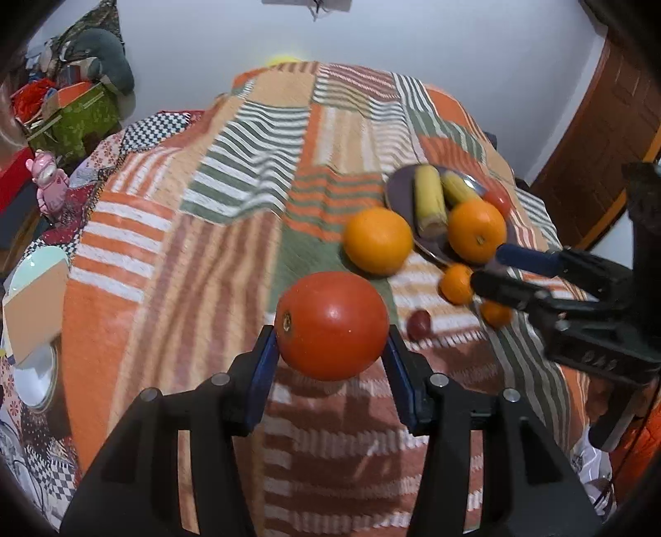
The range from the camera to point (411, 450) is 14 centimeters.
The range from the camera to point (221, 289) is 18 centimeters.
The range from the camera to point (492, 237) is 22 centimeters.
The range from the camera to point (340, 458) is 13 centimeters.
